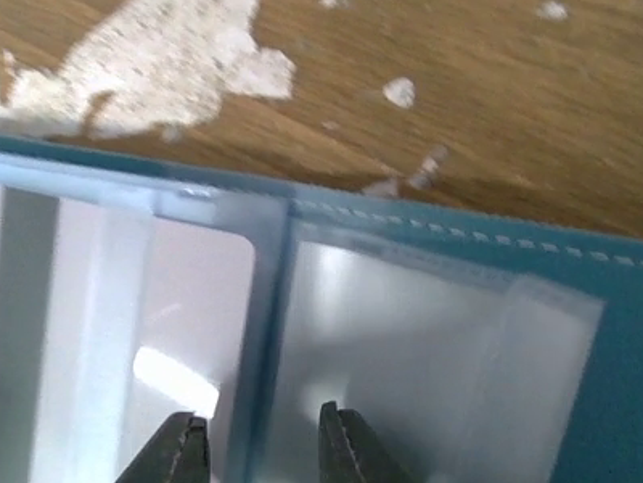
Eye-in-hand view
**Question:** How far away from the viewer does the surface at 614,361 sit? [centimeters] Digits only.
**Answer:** 9.5

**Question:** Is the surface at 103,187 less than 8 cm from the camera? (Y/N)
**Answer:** N

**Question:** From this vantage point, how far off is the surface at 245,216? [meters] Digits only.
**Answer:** 0.106

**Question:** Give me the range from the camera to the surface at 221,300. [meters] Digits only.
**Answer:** 0.107

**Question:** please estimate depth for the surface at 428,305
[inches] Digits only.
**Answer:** 3.9

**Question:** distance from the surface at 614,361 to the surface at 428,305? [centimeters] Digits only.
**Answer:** 2.7

